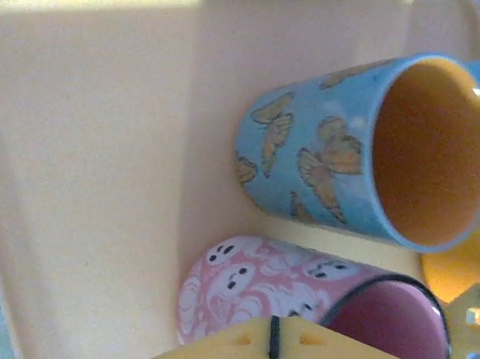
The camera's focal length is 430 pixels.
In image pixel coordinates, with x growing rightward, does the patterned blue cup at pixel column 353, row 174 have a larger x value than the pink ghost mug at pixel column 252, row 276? yes
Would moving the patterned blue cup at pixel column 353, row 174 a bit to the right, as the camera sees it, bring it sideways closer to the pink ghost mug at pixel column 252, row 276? no
